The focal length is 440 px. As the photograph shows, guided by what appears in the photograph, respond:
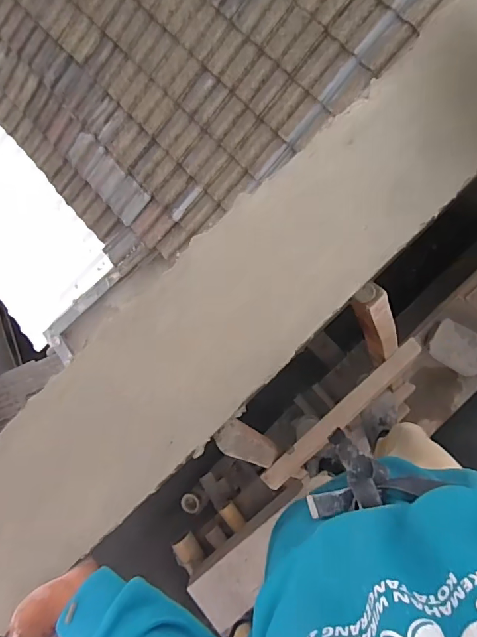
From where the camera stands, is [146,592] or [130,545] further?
[130,545]

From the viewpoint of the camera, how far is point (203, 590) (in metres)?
1.57

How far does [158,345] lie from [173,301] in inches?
1.94

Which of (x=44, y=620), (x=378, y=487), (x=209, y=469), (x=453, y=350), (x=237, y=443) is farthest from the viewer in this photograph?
(x=209, y=469)

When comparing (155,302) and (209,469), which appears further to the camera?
(209,469)

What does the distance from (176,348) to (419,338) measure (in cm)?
165.4

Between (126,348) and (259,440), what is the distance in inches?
17.76

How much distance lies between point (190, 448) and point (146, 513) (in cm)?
168.3

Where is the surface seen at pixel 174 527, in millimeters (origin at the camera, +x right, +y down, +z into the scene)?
(-278, 907, 1936)

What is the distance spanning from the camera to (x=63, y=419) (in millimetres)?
455

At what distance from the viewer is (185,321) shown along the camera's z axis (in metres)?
0.47

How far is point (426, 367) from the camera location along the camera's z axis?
1907 millimetres

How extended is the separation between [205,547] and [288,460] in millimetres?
1069

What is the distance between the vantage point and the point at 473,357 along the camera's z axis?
1735mm

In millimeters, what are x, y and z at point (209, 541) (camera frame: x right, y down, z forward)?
(-117, 908, 1811)

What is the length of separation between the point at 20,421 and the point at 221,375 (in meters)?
0.21

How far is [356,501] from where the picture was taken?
46.8cm

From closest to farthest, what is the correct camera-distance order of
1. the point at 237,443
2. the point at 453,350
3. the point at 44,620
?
the point at 44,620
the point at 237,443
the point at 453,350

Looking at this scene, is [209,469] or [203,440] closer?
[203,440]

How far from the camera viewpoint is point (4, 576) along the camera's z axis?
0.43 metres

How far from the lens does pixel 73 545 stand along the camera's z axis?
1.438ft

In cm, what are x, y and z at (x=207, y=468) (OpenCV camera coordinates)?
(-14.3, 68.1, 201.9)

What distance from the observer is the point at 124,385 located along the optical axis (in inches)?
18.31
